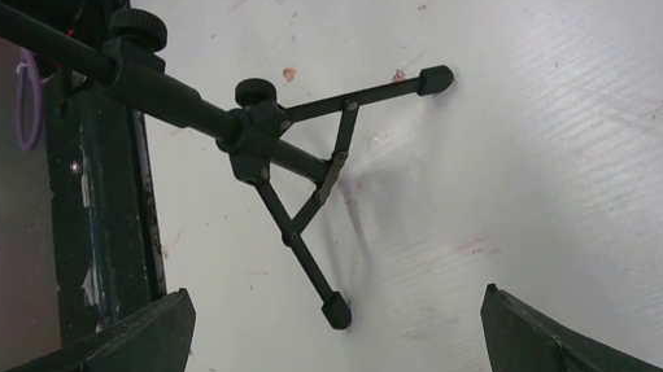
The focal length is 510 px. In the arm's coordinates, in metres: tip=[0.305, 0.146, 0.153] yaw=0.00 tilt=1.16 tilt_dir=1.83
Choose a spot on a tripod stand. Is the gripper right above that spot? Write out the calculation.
Tripod stand: at (127, 68)
Going straight down, the gripper lands at: (482, 323)
Offset right in the picture ≈ -0.080 m
Offset up in the picture ≈ 0.091 m
Picture right, in the arm's axes = (cos(yaw), sin(yaw)) = (cos(0.00), sin(0.00)) = (1.000, 0.000)
Picture up, in the arm's axes = (-sin(yaw), cos(yaw)) = (0.000, 1.000)
Move = offset right × picture right + offset up × picture up = -0.080 × (1.000, 0.000) + 0.091 × (0.000, 1.000) = (-0.080, 0.091) m
Target = tip + move = (0.305, 0.146) + (-0.080, 0.091) = (0.225, 0.237) m
Distance to move = √((-0.080)² + 0.091²) = 0.121 m
Lined up (within 0.02 m)? 0.121 ≥ 0.02, so no
